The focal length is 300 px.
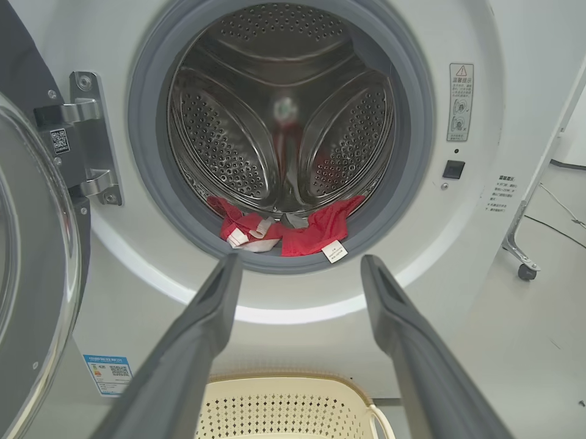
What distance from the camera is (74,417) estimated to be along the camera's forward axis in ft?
1.60

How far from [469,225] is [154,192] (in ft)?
1.30

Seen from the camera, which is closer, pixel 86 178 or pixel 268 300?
pixel 86 178

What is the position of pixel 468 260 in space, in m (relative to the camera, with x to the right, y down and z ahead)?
(0.242, 0.057, 0.397)

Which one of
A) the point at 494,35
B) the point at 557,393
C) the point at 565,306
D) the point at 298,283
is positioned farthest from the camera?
the point at 565,306

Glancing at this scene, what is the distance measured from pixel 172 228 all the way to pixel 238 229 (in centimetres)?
8.4

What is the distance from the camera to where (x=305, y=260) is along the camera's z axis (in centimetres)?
41.9

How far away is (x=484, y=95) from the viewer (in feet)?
1.02

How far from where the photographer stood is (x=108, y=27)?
28.8 centimetres

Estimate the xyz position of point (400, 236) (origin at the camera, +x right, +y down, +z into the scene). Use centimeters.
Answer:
(14.5, 2.3, 39.5)

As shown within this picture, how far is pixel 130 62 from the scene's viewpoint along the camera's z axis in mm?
305

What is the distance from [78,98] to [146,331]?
1.035 ft

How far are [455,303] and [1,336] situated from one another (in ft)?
1.69

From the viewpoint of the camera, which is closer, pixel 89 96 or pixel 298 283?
pixel 89 96

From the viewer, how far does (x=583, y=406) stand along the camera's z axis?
58.1cm

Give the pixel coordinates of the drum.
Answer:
(282, 110)

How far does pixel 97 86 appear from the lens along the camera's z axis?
30.9cm

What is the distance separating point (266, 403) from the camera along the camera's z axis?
0.47 metres
